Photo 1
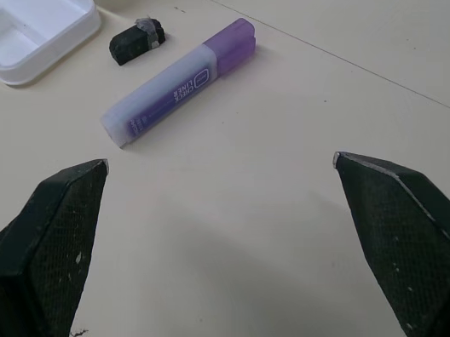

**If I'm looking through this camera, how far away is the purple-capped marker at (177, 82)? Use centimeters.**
I'd estimate 19.7 centimetres.

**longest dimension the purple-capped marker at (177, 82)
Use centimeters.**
close to 11.2 centimetres

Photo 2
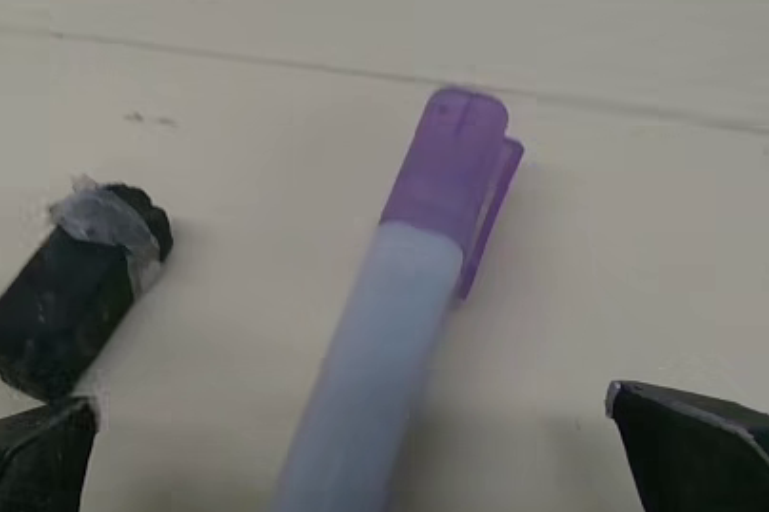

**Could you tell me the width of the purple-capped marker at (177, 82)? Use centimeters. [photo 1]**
About 2.3 centimetres.

